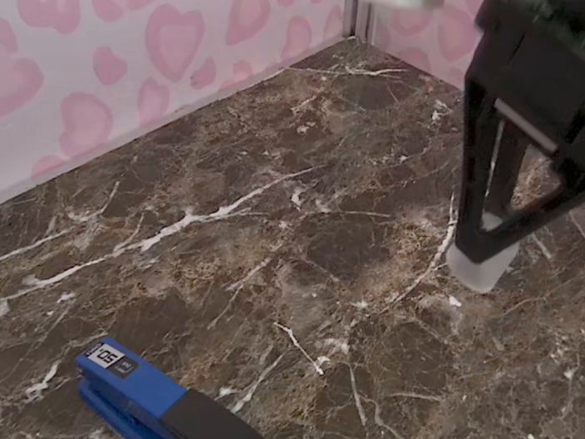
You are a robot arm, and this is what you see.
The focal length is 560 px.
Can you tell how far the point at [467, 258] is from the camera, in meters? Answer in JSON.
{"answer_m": 0.238}
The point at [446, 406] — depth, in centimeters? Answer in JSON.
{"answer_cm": 36.8}
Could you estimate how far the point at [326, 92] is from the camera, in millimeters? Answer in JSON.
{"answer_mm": 664}
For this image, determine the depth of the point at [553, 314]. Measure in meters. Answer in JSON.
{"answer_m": 0.430}
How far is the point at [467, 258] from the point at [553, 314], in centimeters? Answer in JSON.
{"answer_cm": 24.3}
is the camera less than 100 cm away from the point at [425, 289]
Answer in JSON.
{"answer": true}
